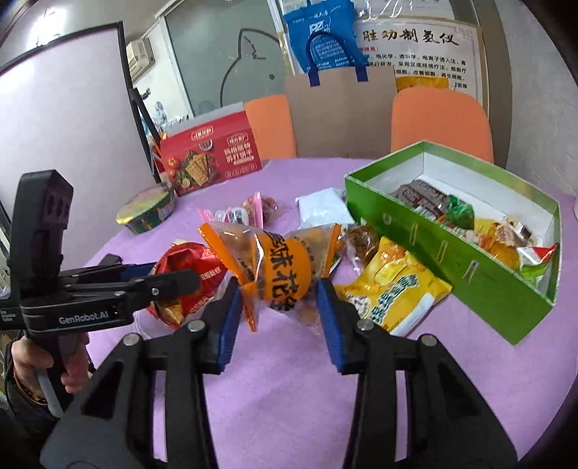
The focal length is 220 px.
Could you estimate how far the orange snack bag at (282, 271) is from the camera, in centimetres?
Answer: 9.9 centimetres
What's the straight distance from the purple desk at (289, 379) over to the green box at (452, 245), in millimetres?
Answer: 178 millimetres
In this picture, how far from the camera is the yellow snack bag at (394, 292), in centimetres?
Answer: 15.4 centimetres
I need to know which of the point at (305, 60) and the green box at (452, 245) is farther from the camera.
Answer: the point at (305, 60)
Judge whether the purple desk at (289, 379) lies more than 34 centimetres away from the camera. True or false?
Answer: false
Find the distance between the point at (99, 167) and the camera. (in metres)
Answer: 0.513 metres
